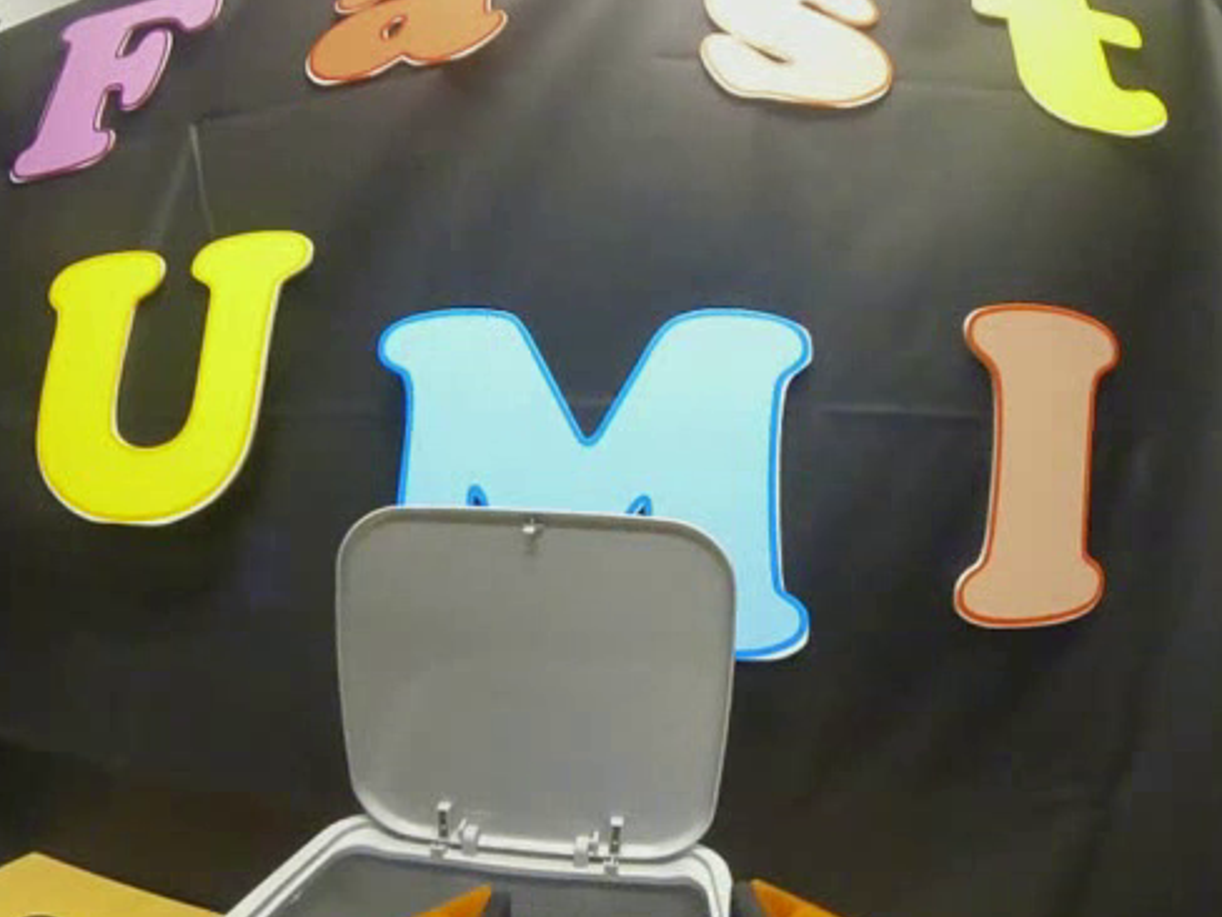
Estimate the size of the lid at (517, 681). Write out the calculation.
True span: about 18.2 cm
Edges: (338, 672), (729, 692)
Span in the image = sqrt((729 - 338)^2 + (692 - 672)^2) = 392 px
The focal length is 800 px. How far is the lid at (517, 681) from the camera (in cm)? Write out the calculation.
Depth = focal length * true span / span in the image = 800 * 18.2 / 392 = 37.1 cm
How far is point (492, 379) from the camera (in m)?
0.58
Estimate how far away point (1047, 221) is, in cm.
55.6
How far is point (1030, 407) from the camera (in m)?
0.56
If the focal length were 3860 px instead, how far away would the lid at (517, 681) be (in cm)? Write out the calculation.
Depth = focal length * true span / span in the image = 3860 * 18.2 / 392 = 179.2 cm
